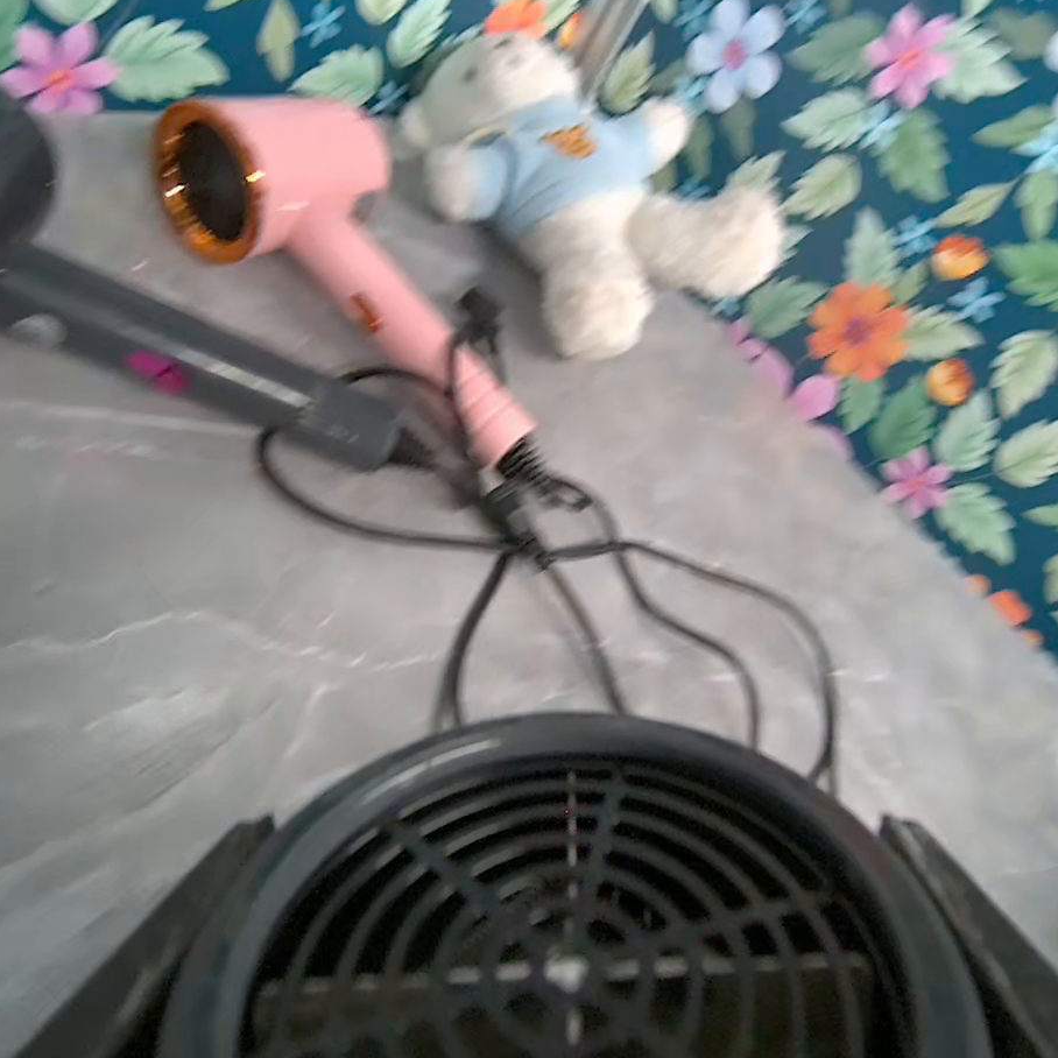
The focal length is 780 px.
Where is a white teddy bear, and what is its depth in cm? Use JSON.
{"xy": [548, 169], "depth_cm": 56.7}
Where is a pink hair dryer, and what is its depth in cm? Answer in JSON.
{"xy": [268, 169], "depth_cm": 38.1}
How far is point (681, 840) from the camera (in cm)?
8.1
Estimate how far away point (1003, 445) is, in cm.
67.8
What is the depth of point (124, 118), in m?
0.461
